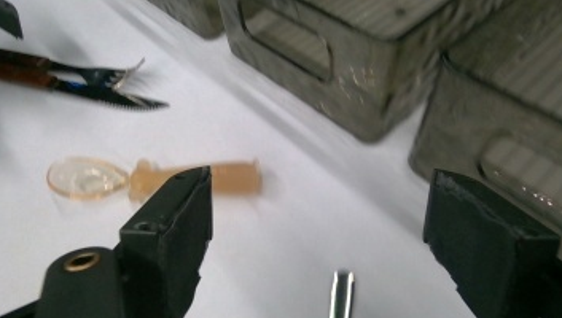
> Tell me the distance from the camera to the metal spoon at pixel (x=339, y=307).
About 16.2cm
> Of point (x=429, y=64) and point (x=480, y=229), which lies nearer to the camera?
Point (x=480, y=229)
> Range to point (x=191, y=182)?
About 8.7cm
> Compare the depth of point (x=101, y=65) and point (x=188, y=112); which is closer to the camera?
Point (x=188, y=112)
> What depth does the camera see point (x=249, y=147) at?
About 22.5cm
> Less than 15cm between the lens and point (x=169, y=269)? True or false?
True
